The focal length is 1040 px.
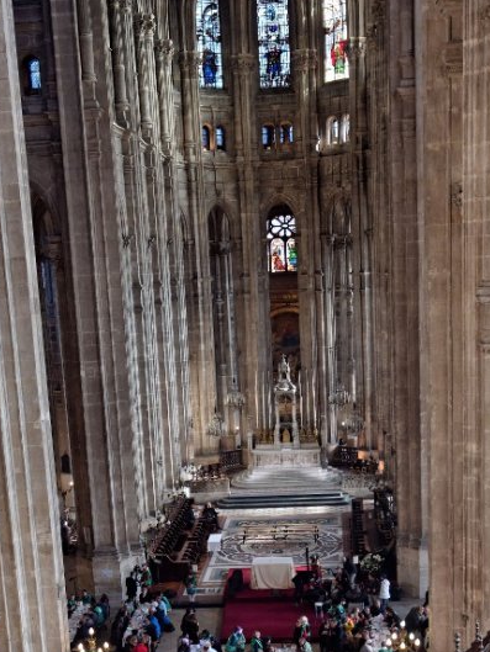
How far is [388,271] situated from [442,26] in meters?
13.8

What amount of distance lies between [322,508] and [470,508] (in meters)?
19.4

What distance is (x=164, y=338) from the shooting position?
121 feet

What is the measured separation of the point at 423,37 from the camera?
20.6 m

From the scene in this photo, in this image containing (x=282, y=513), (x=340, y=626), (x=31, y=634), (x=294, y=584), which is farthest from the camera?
(x=282, y=513)

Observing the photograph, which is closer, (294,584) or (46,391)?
(46,391)

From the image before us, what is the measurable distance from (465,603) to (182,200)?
27.7m

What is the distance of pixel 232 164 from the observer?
43.4 m

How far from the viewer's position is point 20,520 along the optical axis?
713 inches

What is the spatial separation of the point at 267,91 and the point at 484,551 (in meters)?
32.3

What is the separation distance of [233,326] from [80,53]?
18.3m

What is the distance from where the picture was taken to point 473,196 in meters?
14.5

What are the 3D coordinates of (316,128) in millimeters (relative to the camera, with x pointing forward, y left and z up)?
(43304, -2857, 7775)

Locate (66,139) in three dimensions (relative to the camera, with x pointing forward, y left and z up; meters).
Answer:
(27.08, 4.54, 4.63)

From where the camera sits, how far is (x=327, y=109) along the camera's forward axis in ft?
142

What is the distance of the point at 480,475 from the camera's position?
1479 cm

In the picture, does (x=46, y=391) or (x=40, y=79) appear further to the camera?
(x=40, y=79)

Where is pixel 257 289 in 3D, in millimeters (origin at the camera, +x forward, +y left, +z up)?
(43278, -500, 1436)

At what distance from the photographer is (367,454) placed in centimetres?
3883

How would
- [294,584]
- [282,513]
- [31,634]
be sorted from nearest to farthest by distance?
1. [31,634]
2. [294,584]
3. [282,513]

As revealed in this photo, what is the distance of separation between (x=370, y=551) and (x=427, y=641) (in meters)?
8.50

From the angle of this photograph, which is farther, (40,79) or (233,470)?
(233,470)

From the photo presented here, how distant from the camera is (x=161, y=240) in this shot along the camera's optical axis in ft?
121
